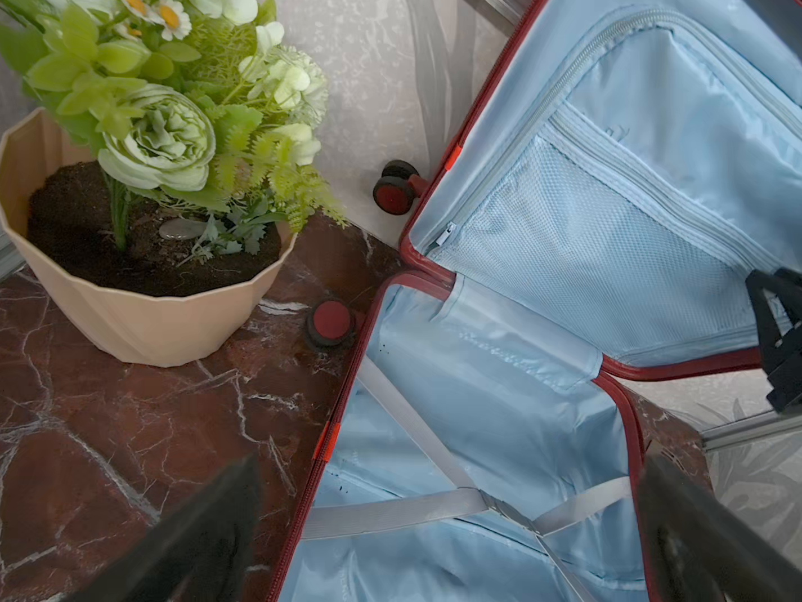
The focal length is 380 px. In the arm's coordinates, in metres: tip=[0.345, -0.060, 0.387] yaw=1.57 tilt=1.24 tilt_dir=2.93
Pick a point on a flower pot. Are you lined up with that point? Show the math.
Flower pot: pixel (144, 301)
Going straight down, the gripper lands at: (229, 573)
Gap right in the image ≈ -0.121 m
Gap up in the image ≈ 0.123 m
Image right, in the arm's axes = (cos(yaw), sin(yaw)) = (cos(1.57), sin(1.57)) = (0.001, 1.000)
Image up, in the arm's axes = (-sin(yaw), cos(yaw)) = (-1.000, 0.001)
Move = gap right · image right + gap up · image up = -0.121 · (0.001, 1.000) + 0.123 · (-1.000, 0.001) = (-0.123, -0.121) m
Target = tip + move = (0.345, -0.060) + (-0.123, -0.121) = (0.222, -0.181) m
Distance to move = √((-0.123)² + (-0.121)²) = 0.173 m
Lined up (within 0.02 m)? 0.173 ≥ 0.02, so no
